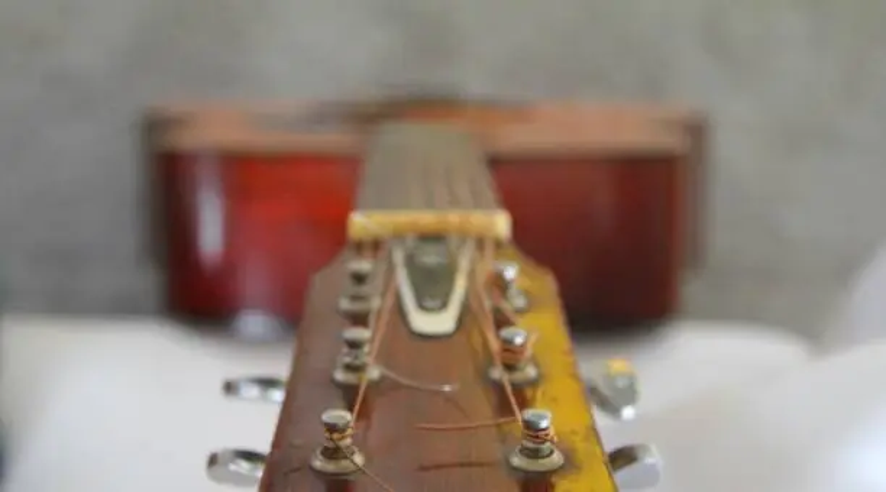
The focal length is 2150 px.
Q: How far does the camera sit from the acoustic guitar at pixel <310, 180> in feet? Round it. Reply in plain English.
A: Roughly 5 ft from the viewpoint.
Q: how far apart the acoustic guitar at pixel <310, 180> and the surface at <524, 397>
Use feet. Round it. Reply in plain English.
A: They're about 2 ft apart.
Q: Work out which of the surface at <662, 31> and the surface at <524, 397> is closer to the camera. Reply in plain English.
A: The surface at <524, 397>, by the look of it.
